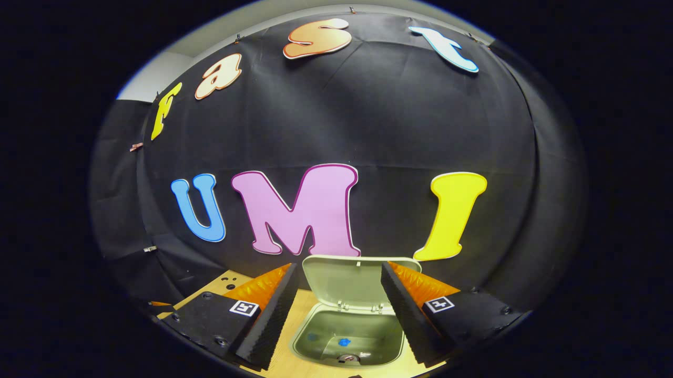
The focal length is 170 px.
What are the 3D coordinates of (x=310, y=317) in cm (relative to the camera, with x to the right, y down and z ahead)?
(-5.5, 29.5, 26.5)

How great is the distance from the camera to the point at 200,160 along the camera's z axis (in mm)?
409

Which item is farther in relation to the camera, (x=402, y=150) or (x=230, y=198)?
(x=230, y=198)

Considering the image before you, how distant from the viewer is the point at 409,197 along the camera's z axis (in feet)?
1.167

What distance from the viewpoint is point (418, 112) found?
0.292 m

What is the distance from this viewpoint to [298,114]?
13.33 inches

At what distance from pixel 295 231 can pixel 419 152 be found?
376 millimetres

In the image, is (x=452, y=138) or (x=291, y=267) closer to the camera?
(x=291, y=267)

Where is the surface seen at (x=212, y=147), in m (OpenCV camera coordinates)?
(-0.375, -0.165, 0.389)

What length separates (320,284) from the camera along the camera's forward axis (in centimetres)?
26.7

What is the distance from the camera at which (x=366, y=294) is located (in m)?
0.254

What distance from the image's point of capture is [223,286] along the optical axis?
598 mm

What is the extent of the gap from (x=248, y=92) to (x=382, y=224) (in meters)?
0.537

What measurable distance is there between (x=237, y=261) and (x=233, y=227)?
25.8 cm

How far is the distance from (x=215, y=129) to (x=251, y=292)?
1.685 feet

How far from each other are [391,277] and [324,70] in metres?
0.454

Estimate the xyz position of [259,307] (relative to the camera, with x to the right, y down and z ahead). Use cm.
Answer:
(-4.4, 7.3, 6.8)

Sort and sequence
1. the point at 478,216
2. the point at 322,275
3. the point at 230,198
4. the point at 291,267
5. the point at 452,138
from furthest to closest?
the point at 230,198 > the point at 478,216 > the point at 452,138 > the point at 322,275 > the point at 291,267

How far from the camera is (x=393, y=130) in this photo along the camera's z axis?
317 millimetres

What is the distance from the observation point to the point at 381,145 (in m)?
0.332

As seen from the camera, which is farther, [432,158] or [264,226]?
[264,226]

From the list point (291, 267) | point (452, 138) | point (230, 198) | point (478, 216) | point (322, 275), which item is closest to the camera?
point (291, 267)

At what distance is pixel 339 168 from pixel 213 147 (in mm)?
389
